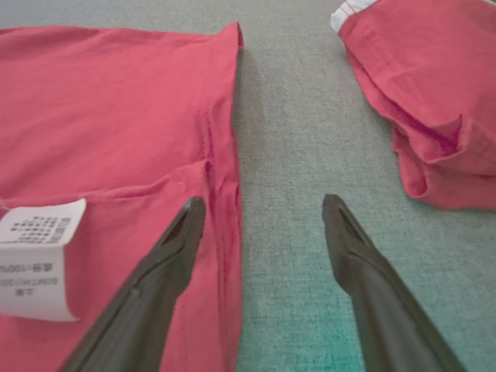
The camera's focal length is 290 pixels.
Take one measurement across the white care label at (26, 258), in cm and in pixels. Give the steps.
Physical size ≈ 4.0 cm
Edges: (22, 317), (30, 207)
Size in pixels = sqrt((30 - 22)^2 + (317 - 207)^2) = 110 px
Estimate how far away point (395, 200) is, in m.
0.141
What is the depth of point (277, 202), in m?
0.136
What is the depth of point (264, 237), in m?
0.126
